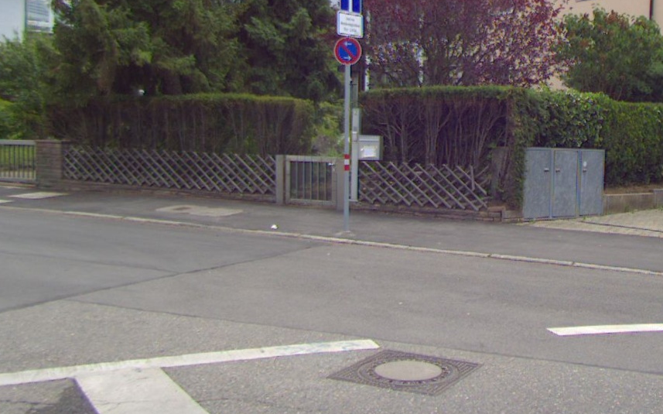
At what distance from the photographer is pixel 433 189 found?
13467 mm

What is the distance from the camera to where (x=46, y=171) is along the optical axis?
59.7ft

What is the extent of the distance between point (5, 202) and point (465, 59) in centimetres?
1020

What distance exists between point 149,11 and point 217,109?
102 inches

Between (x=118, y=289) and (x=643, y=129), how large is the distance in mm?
11225

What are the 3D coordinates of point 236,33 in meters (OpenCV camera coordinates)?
(-2.30, -4.14, 19.35)

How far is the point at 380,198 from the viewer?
1394 centimetres

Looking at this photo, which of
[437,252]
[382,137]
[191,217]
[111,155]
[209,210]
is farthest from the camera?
[111,155]

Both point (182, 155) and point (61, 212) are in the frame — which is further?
point (182, 155)

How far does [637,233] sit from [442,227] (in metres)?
3.07

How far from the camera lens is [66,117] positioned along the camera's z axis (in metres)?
18.8

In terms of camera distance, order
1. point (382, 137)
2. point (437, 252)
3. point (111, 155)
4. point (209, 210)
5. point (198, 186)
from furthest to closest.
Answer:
point (111, 155)
point (198, 186)
point (382, 137)
point (209, 210)
point (437, 252)

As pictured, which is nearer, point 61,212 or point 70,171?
point 61,212

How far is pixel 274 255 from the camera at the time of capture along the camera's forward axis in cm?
991

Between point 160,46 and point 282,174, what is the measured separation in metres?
3.78

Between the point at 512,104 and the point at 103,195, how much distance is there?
8451mm

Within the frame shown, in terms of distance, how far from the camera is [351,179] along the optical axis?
1426cm

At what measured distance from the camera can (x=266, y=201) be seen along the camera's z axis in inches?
586

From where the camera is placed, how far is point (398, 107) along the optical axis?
46.3ft

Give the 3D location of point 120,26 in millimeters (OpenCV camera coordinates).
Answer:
(-4088, -3450, 15829)

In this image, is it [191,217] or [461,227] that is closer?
[461,227]

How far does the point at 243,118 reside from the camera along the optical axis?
1595cm

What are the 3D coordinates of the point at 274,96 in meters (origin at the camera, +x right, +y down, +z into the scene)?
(-1.08, -2.08, 15.15)
